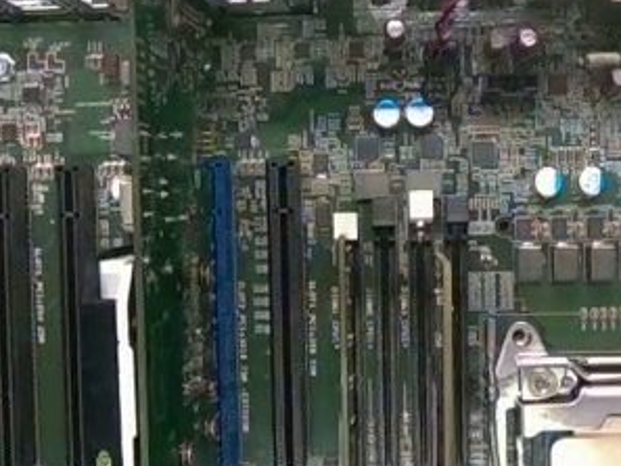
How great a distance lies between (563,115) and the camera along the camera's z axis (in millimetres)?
233

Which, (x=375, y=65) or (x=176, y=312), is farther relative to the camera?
(x=375, y=65)

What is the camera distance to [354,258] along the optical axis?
0.24 metres

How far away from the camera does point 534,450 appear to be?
234 mm

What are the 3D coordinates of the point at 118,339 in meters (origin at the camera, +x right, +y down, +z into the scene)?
(-0.040, 0.022, 0.180)

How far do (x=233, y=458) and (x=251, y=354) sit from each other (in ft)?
0.10

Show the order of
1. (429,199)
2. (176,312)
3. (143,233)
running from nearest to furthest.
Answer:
(143,233)
(176,312)
(429,199)

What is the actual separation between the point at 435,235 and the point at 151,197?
0.287 feet

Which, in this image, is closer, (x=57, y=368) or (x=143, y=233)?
(x=143, y=233)

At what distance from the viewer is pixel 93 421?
181 mm

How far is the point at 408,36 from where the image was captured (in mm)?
237

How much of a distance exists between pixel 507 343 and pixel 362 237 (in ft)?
0.17

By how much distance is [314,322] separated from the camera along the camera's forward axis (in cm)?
24.5

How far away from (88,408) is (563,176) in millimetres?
141

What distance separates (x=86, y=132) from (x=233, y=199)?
48 millimetres

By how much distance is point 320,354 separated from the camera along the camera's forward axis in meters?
0.24

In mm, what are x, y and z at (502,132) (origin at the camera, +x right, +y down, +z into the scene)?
(56, -29, 236)

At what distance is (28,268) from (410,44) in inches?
5.11

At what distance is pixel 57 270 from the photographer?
252 mm

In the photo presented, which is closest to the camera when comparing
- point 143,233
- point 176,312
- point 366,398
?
point 143,233

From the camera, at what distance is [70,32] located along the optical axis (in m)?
0.25

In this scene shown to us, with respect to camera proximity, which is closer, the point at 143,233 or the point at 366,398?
the point at 143,233

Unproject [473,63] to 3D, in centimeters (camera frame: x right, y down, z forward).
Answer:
(4.7, -4.9, 23.5)
